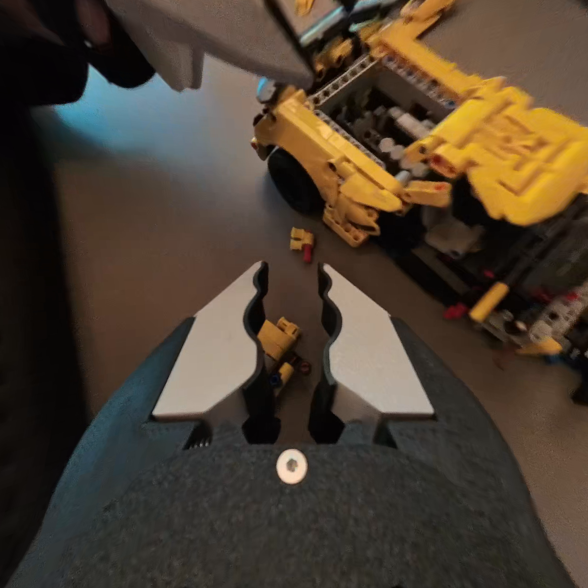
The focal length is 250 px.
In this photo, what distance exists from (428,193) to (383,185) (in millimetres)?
22

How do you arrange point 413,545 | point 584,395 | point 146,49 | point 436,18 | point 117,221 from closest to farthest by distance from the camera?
point 413,545 → point 146,49 → point 584,395 → point 117,221 → point 436,18

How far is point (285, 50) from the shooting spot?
0.077m

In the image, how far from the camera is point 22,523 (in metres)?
0.126

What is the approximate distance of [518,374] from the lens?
15.3 cm

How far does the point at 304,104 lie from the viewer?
150 mm

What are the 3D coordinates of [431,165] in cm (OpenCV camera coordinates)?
(6.5, -6.1, 11.9)

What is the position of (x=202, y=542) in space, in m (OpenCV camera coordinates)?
(-0.015, 0.040, 0.041)

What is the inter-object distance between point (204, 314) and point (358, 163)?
109 mm

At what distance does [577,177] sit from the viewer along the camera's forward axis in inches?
4.27

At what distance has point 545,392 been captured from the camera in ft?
0.489

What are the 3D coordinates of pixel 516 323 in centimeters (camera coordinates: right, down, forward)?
(11.5, 1.5, 13.0)

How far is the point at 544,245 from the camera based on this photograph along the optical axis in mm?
126

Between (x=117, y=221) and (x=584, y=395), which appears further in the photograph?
(x=117, y=221)

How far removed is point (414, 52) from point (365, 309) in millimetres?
170

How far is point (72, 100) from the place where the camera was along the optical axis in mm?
194

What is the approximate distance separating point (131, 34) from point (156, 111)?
14.1 cm

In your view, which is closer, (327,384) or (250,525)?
(250,525)

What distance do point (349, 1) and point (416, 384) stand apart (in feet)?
0.413

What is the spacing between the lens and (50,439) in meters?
0.139

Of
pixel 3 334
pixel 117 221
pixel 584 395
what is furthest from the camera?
pixel 117 221

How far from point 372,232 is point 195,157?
6.23 inches

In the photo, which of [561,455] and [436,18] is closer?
[561,455]
